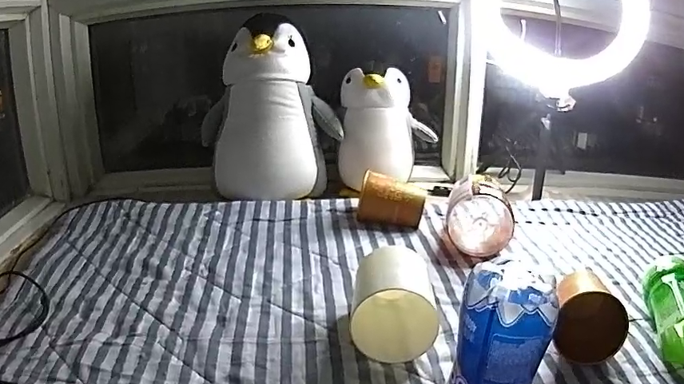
i want the cream cylindrical cup at x=393, y=298 where the green plastic bottle at x=678, y=310 is. how far left/right, up/down and forward/back in camera terms? (in m)
0.277 to the right; 0.016 down; 0.006 back
Does the cream cylindrical cup measure less than 0.1 m in width?
Yes
